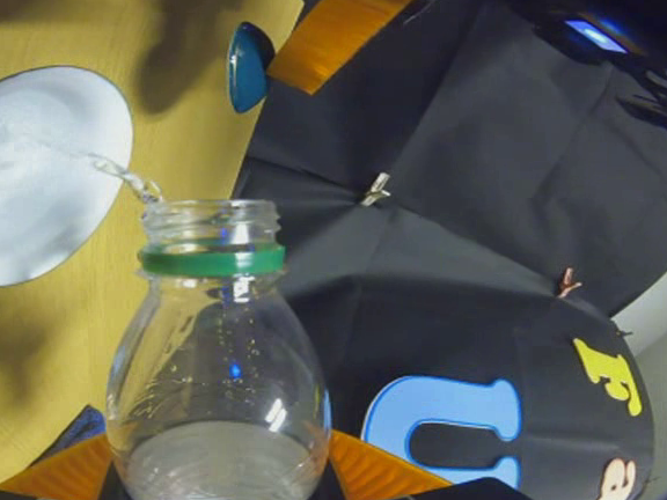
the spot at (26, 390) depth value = 16.5 cm
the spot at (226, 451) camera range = 7.9 cm
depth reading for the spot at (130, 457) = 7.5 cm
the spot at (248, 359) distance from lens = 8.5 cm
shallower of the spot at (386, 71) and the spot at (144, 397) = the spot at (144, 397)
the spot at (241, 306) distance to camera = 8.7 cm
